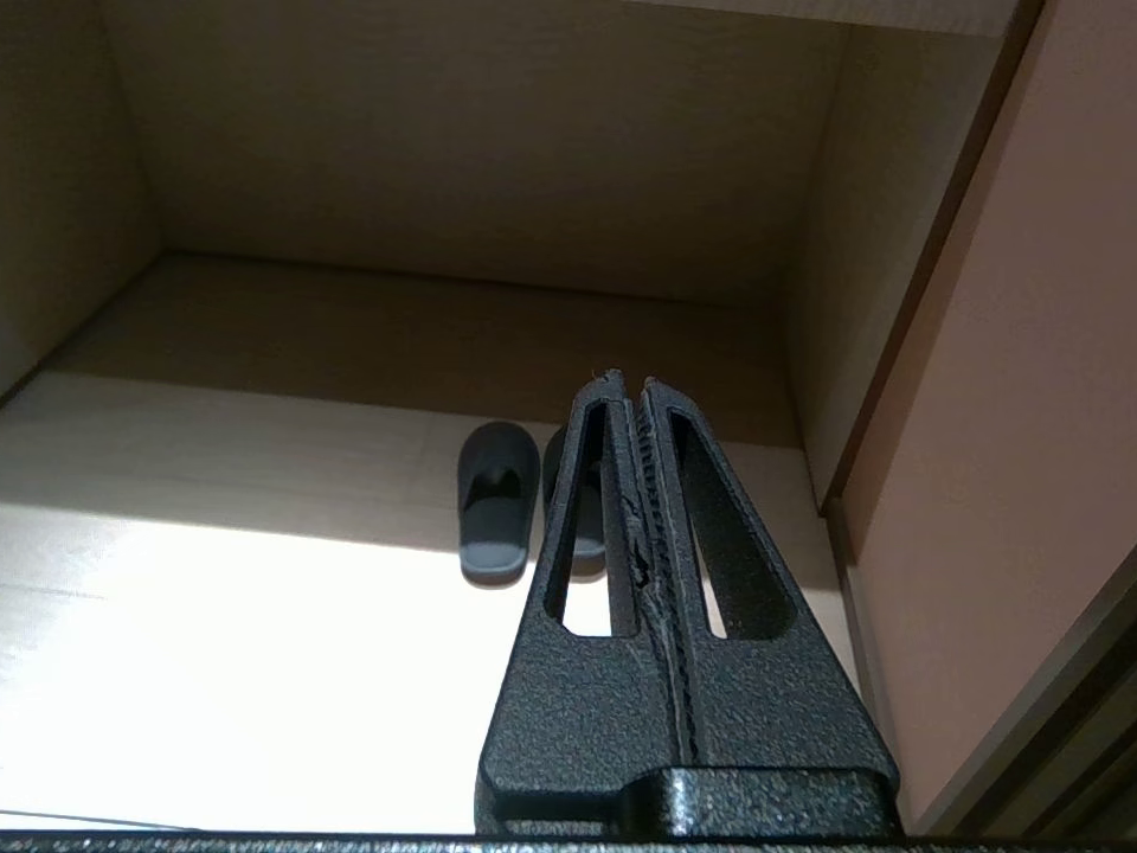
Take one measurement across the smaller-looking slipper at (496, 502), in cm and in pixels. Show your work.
Physical size ≈ 9.7 cm
Edges: (458, 502), (534, 502)
Apparent size = 534 − 458 = 76 px
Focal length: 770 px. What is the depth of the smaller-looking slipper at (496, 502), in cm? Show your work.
Depth = focal length × physical size / apparent size = 770 × 9.7 / 76 = 98.3 cm
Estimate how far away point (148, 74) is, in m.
1.249
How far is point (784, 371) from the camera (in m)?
1.274
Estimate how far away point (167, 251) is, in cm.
143.0
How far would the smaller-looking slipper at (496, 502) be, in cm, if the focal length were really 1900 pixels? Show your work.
Depth = focal length × physical size / apparent size = 1900 × 9.7 / 76 = 242.5 cm
